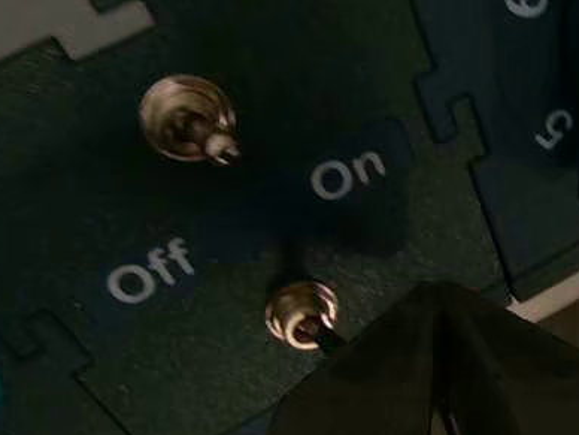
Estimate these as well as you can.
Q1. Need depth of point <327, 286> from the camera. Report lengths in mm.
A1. 154 mm

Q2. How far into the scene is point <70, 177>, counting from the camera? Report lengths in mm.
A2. 131 mm

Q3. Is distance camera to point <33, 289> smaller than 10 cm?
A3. no

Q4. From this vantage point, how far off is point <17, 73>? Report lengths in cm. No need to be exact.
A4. 12 cm

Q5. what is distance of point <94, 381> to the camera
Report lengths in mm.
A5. 153 mm

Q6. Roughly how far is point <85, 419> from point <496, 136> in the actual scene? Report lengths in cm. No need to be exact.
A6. 11 cm

